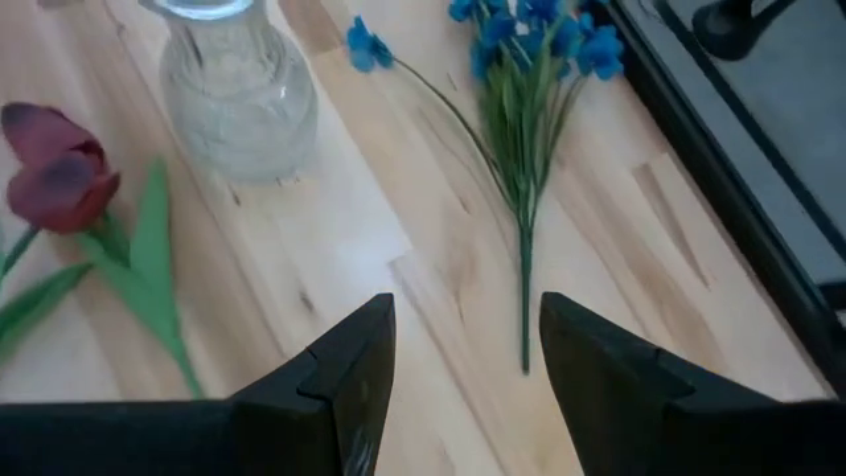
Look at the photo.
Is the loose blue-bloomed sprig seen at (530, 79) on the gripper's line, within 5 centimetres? nope
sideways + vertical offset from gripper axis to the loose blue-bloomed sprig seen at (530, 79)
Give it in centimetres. 5.7 centimetres right, then 5.5 centimetres up
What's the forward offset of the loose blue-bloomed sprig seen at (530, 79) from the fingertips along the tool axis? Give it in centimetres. 21.2 centimetres
